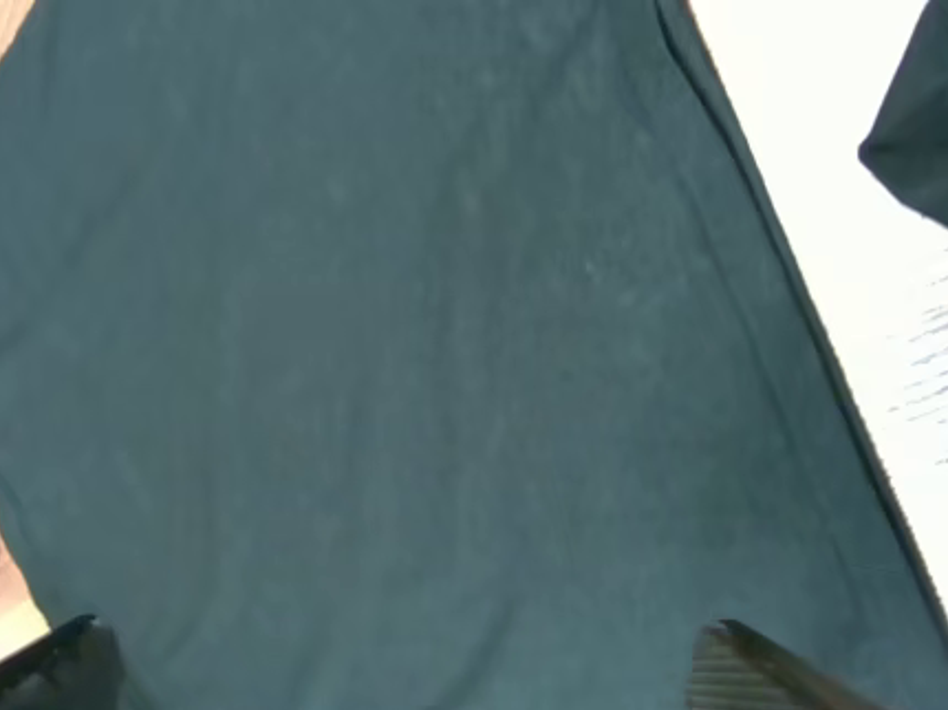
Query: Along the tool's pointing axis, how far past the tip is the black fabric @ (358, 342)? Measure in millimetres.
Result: 221 mm
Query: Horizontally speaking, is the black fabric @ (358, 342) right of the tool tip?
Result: no
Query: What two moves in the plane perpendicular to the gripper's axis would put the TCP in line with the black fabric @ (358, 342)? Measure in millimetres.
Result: left by 21 mm and down by 38 mm
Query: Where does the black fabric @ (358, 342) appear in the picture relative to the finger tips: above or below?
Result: above
